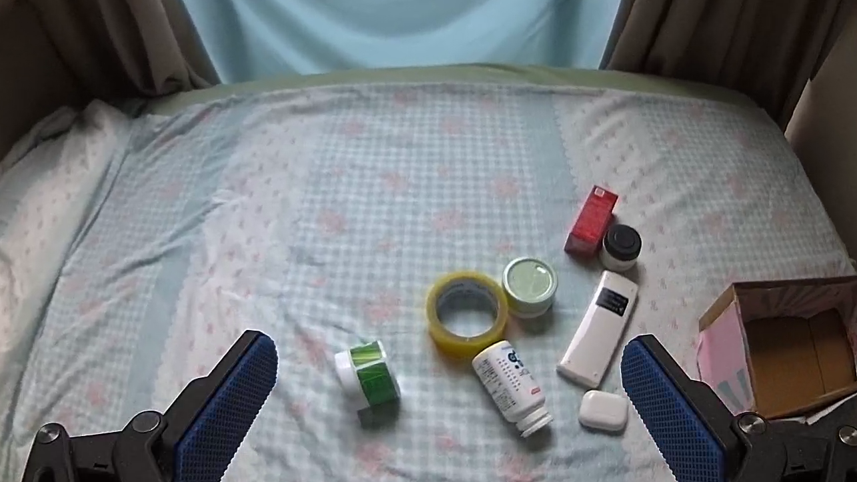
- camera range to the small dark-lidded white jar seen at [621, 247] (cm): 51.2
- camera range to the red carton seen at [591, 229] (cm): 53.5
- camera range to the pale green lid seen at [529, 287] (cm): 48.6
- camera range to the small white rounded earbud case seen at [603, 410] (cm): 40.7
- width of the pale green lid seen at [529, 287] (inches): 2.6
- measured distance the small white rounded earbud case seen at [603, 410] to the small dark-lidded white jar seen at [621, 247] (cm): 21.5
